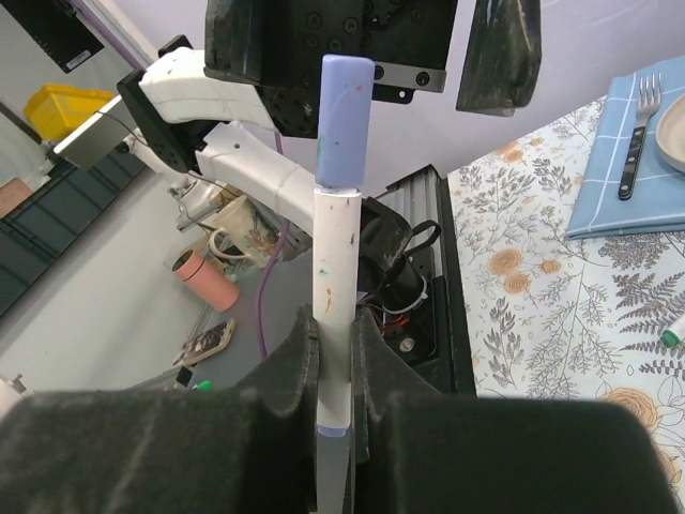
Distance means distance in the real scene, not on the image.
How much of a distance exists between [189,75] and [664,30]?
2.065 ft

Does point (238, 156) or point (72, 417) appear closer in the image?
point (72, 417)

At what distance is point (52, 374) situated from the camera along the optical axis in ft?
6.23

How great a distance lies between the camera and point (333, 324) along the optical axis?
125 mm

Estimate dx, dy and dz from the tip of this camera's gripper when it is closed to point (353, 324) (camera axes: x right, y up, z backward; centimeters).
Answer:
(0.5, 0.1, 2.7)

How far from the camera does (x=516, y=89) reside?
0.11 m

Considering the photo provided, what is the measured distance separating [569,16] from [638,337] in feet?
1.54

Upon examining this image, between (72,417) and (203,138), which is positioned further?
(203,138)

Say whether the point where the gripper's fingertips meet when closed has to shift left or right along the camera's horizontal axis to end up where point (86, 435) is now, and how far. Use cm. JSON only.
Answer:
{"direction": "left", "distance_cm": 1.9}

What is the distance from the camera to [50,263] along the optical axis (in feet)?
6.61

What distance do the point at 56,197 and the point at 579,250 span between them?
243.8cm

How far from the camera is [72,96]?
2.47 meters

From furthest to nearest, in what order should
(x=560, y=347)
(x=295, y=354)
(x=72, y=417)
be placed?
(x=560, y=347) → (x=295, y=354) → (x=72, y=417)

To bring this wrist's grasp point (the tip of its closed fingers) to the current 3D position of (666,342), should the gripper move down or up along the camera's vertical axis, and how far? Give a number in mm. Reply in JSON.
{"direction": "down", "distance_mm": 44}

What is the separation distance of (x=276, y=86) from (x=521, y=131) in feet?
2.04

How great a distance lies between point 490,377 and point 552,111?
471 mm

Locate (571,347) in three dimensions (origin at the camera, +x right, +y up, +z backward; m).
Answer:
(0.206, -0.077, -0.376)

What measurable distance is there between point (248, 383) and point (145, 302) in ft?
8.53

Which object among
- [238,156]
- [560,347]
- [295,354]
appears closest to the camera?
[295,354]

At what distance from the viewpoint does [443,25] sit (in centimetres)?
18.3

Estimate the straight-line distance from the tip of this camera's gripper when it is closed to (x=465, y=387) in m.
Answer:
0.31

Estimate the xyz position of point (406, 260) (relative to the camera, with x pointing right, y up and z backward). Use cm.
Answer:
(7.6, 0.1, -50.9)

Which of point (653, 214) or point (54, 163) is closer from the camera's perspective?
point (653, 214)

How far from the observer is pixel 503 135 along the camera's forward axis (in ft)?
2.29

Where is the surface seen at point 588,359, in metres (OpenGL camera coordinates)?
(0.211, -0.084, -0.359)

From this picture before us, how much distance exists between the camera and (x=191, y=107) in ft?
1.33

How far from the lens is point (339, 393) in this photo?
129 mm
